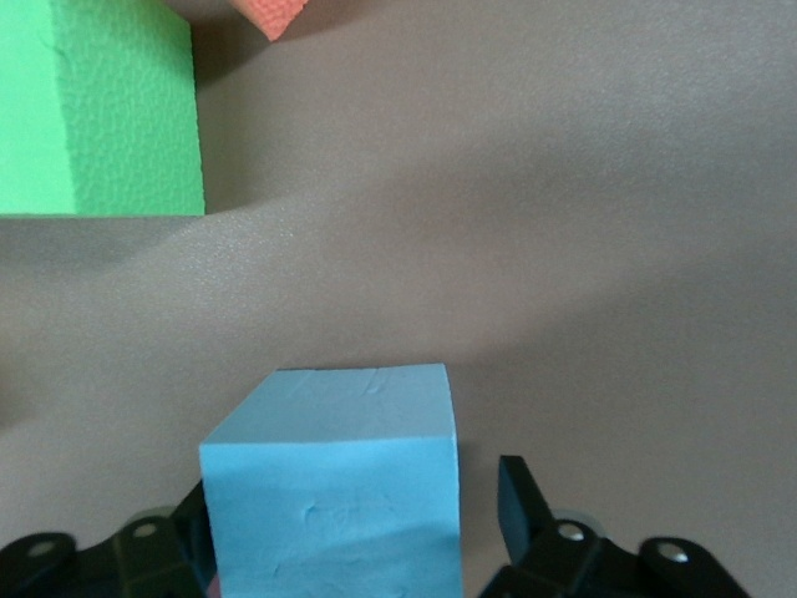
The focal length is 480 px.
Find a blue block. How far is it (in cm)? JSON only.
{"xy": [330, 476], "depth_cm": 11.2}
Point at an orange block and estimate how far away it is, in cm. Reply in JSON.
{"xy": [272, 25], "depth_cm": 14.4}
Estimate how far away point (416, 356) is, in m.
0.169
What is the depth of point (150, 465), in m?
0.181
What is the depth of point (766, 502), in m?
0.171
